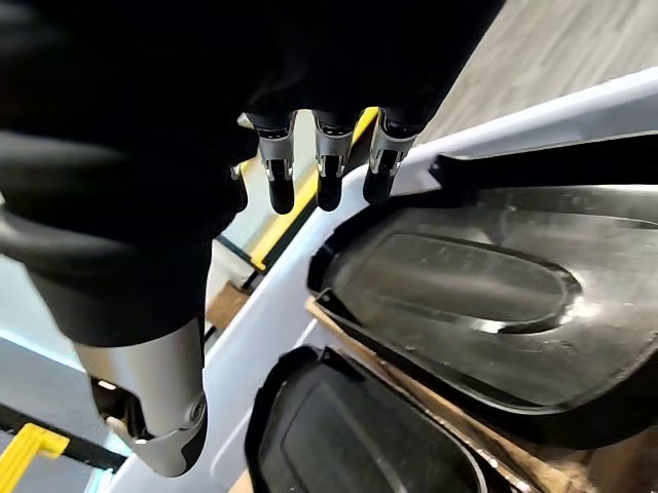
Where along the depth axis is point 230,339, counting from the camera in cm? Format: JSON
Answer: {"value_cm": 33.7}
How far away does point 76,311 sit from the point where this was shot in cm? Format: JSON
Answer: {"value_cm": 7.3}
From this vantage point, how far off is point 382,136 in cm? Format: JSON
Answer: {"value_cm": 13.8}
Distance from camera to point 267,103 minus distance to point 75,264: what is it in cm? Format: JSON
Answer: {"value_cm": 2.8}
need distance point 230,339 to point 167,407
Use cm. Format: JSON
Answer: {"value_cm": 23.5}
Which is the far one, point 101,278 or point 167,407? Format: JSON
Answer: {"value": "point 167,407"}
